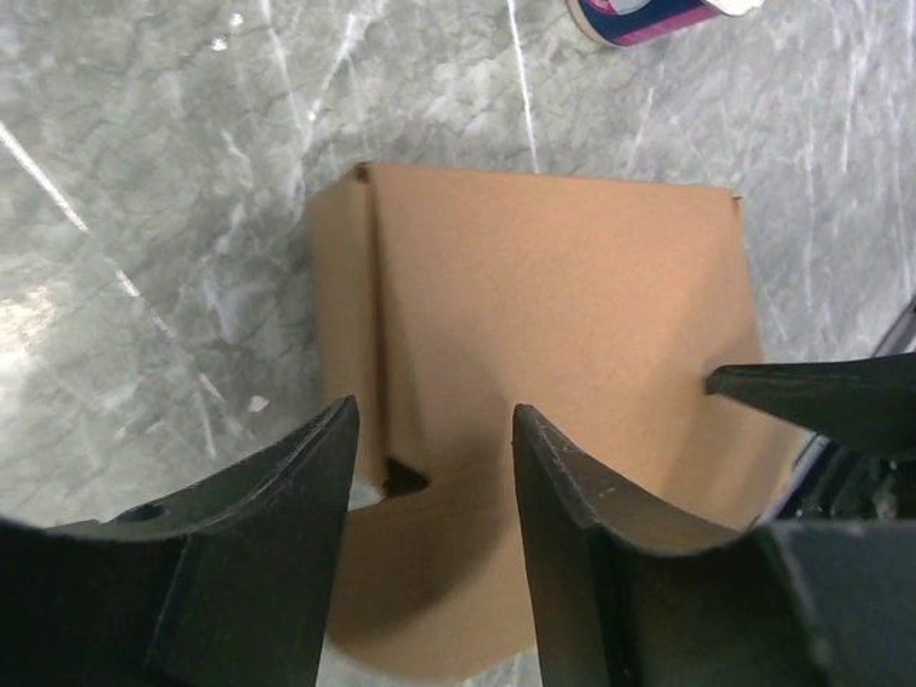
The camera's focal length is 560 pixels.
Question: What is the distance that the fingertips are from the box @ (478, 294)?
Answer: Around 38 mm.

